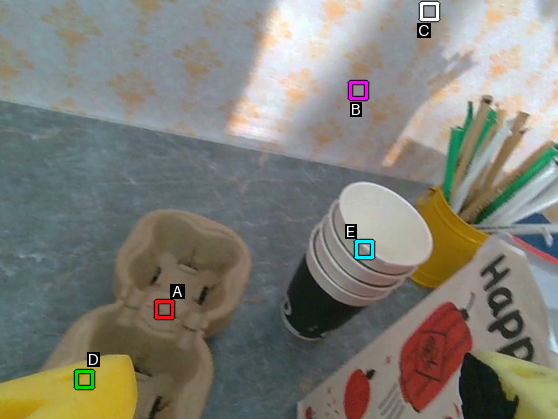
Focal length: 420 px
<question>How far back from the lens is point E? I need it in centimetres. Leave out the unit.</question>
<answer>30.8</answer>
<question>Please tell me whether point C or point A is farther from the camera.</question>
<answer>point C</answer>
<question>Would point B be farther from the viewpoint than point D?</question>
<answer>yes</answer>
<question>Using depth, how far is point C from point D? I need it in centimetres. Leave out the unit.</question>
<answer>58.7</answer>
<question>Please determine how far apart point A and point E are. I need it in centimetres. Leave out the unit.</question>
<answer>15.8</answer>
